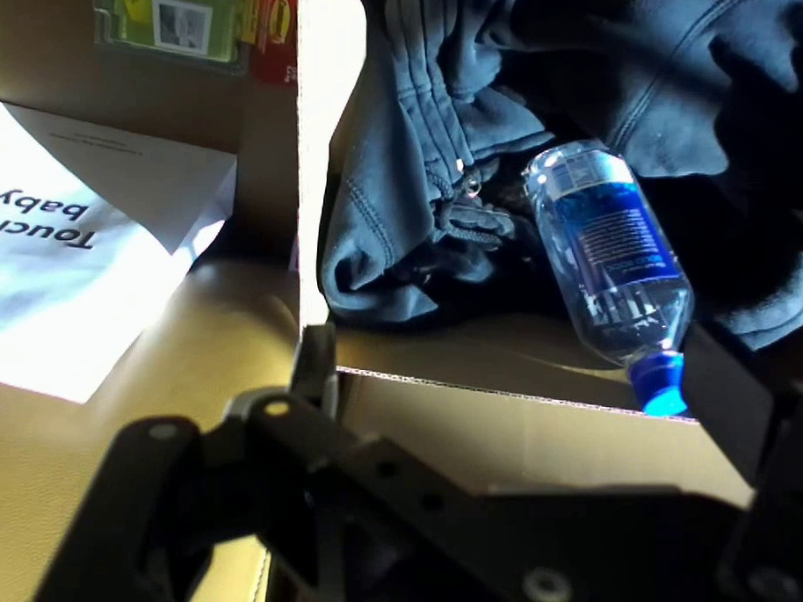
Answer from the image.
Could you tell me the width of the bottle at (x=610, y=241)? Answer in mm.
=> 68mm
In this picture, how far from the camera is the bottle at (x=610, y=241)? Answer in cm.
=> 36.8cm
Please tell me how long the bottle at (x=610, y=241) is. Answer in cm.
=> 18.2cm
